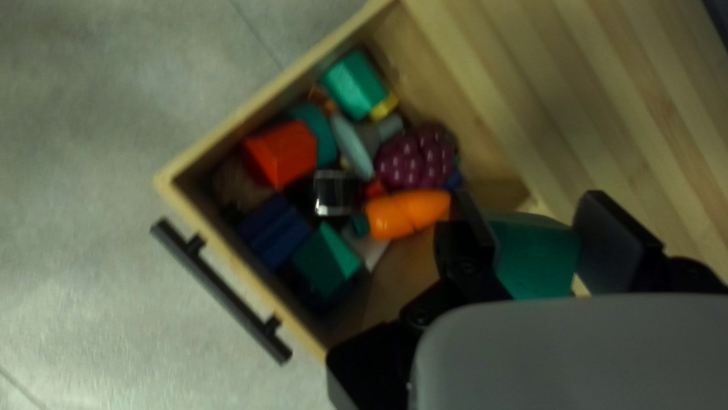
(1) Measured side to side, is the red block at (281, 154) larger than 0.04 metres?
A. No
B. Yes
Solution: B
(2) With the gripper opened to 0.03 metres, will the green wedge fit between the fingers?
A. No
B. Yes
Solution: A
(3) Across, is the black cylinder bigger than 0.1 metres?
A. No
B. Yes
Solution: A
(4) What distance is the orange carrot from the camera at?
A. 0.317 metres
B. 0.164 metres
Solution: A
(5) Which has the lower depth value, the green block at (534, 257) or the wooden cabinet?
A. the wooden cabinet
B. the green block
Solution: B
